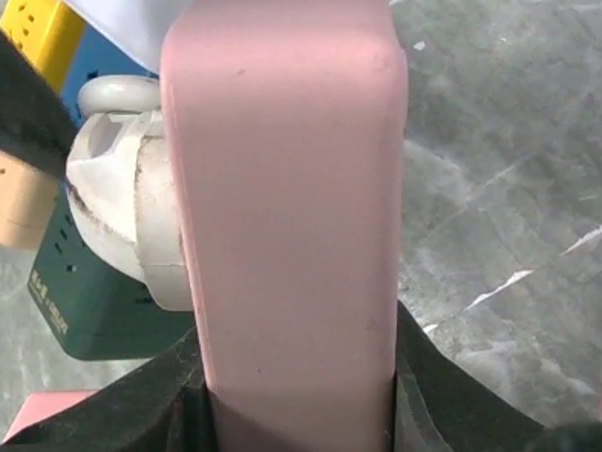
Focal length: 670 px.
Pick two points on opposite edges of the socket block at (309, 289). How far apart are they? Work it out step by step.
Physical size ≈ 2.6 cm
Endpoints: (190, 289), (397, 289)
Size in the image = 397 - 190 = 207 px
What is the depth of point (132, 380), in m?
0.10
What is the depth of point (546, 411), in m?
0.22
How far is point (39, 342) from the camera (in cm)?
37.3
